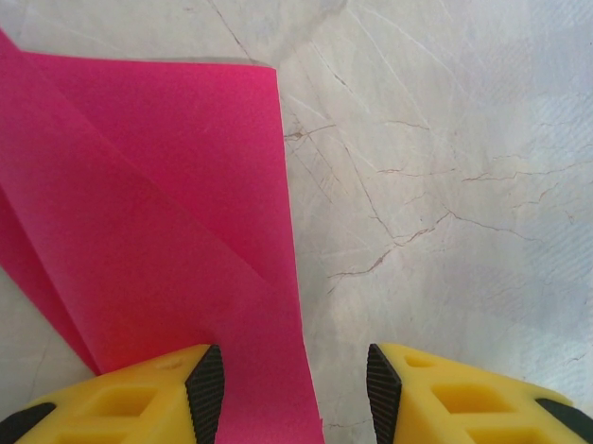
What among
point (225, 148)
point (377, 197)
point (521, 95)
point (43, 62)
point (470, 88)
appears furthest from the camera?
point (521, 95)

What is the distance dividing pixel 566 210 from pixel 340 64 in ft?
0.676

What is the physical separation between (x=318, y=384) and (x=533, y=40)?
0.644 ft

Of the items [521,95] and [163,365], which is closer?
[163,365]

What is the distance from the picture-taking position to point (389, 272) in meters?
0.134

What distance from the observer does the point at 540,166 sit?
207mm

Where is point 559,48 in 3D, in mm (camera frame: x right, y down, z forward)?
(147, -97, 208)

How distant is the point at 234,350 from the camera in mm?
96

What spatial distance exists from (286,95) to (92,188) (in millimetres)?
54

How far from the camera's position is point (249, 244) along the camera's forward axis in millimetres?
96

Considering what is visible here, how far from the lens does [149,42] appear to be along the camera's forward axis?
7.9cm

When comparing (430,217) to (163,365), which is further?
(430,217)

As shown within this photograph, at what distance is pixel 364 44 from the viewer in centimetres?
11.7

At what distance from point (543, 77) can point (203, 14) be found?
193 millimetres

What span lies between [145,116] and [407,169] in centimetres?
9.2

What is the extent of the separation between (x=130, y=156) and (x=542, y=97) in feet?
0.701

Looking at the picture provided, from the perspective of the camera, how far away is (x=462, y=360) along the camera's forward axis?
6.79 inches

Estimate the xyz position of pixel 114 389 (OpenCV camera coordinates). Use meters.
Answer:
(-0.034, 0.032, 0.069)

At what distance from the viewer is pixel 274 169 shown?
98 millimetres

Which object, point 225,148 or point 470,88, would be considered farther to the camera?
point 470,88

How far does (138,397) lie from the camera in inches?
2.78

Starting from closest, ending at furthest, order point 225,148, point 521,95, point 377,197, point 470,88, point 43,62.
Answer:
1. point 43,62
2. point 225,148
3. point 377,197
4. point 470,88
5. point 521,95

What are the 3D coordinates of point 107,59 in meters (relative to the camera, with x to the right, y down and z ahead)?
(-0.038, -0.033, 0.074)
